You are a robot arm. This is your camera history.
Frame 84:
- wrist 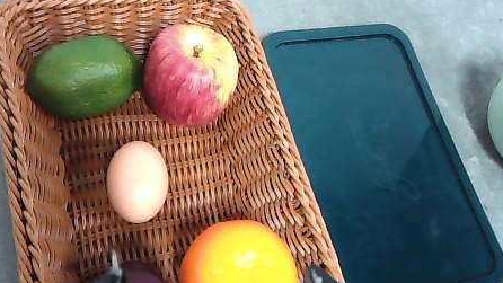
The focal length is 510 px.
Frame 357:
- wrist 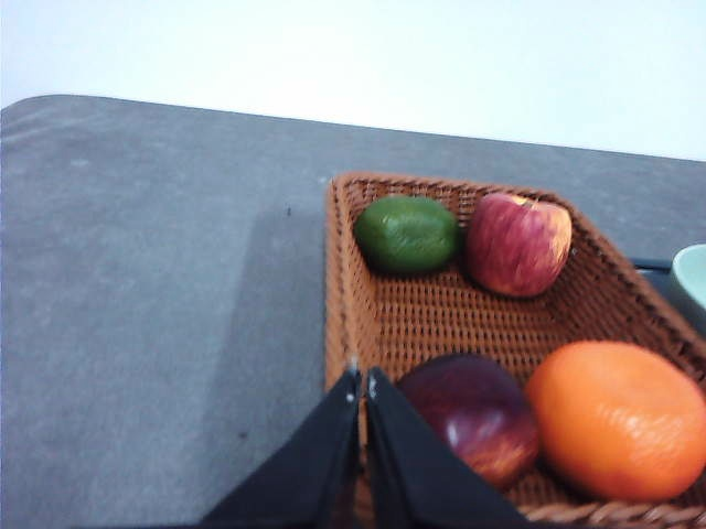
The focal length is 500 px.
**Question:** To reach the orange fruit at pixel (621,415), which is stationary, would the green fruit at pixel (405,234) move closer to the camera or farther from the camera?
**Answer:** Closer.

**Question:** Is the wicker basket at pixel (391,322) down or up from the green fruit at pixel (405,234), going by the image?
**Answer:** Down.

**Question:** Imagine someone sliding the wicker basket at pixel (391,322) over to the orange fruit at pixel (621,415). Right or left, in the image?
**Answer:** Right.

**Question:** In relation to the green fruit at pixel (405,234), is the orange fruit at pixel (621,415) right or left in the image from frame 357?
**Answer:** Right.

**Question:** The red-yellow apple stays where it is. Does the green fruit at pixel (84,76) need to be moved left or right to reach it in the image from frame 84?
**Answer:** Right.

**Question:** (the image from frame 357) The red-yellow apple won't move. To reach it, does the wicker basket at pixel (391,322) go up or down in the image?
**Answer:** Up.

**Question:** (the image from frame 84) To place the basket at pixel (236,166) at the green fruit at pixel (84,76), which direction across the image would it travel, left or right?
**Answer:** Left.

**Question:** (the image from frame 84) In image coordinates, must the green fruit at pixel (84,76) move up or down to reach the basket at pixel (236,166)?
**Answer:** Down.

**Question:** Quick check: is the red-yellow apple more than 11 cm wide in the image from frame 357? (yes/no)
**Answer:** No.

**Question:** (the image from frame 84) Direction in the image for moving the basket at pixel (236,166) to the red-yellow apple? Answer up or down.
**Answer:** Up.

